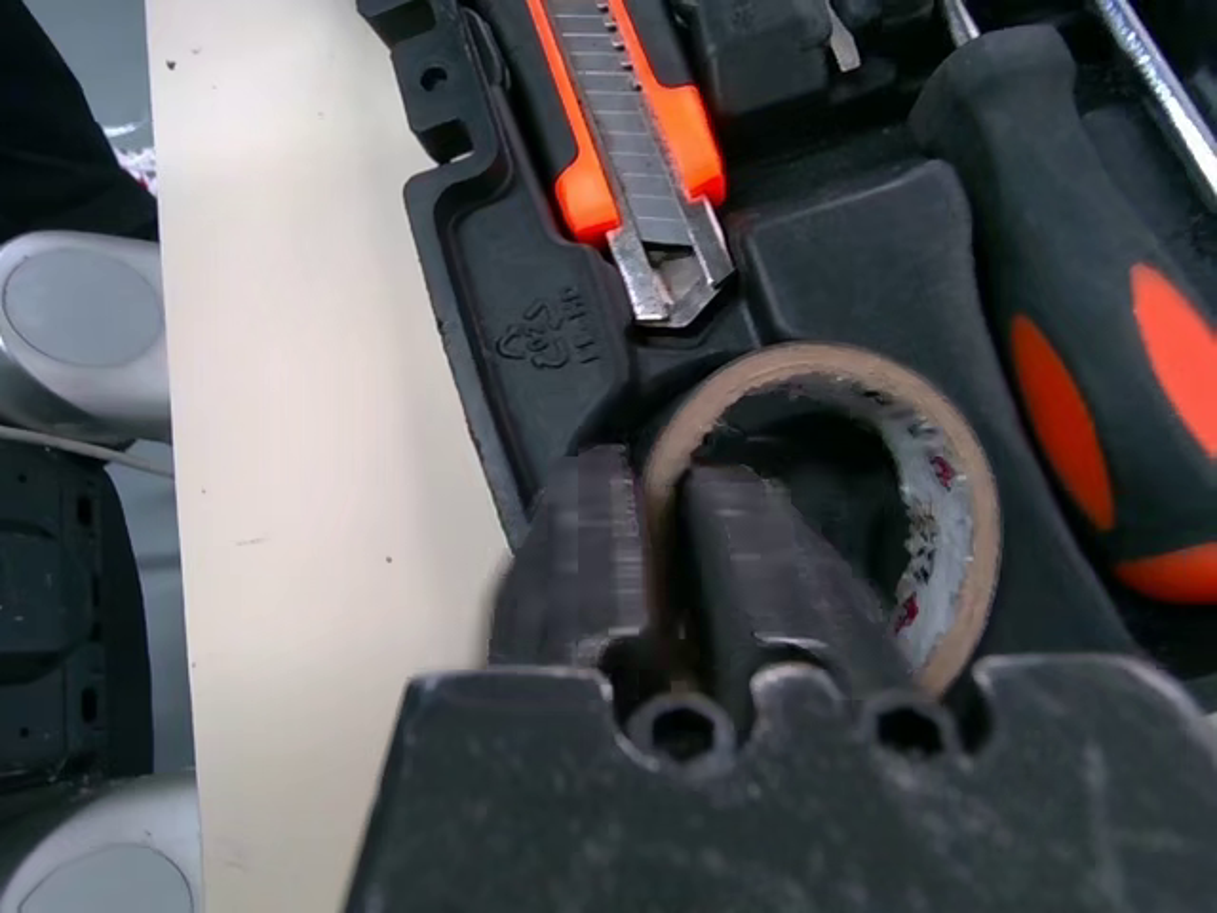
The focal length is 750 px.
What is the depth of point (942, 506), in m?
0.099
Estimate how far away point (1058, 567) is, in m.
0.102
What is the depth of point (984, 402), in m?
0.109
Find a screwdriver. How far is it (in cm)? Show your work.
Position in the image: (601, 80)
Edge pixels: (547, 177), (706, 113)
Size in the image = √((706 − 547)² + (177 − 113)²) = 171 px
Physical size ≈ 2.9 cm
Distance from the camera = focal length × physical size ÷ size in the image = 750 × 2.9 ÷ 171 = 12.7 cm
